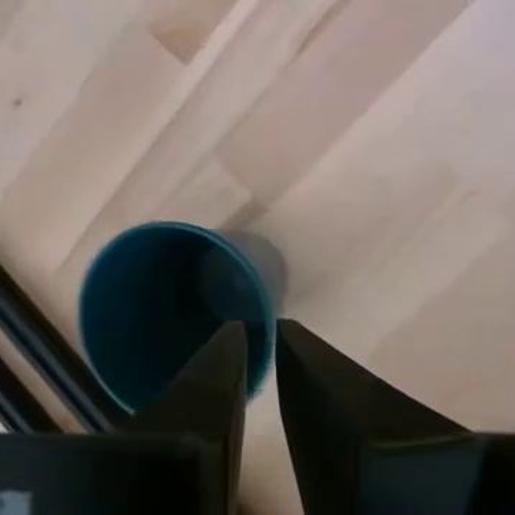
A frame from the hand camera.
Input: Figure out the distance from the fingertips to the dark teal cup near <165, 322>. (Unit: millimeters)
Output: It measures 128 millimetres.
